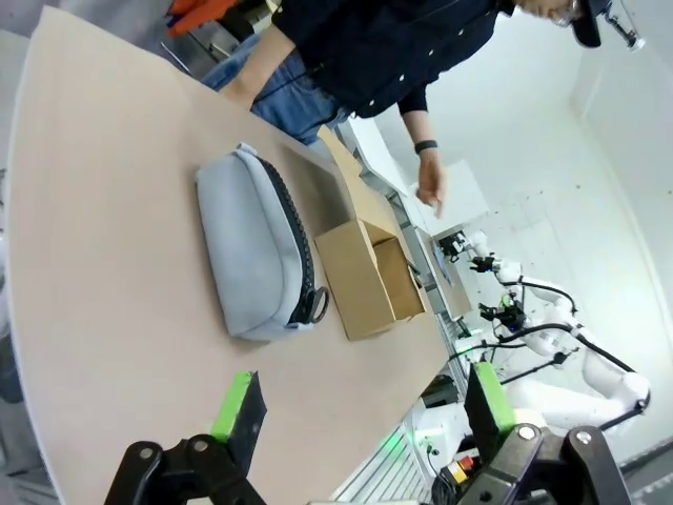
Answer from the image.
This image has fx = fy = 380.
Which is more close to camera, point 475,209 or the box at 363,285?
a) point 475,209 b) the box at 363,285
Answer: b
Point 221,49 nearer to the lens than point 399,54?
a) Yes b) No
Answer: b
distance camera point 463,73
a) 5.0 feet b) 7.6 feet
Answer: b
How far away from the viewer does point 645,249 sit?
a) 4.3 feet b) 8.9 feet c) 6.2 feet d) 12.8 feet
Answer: b
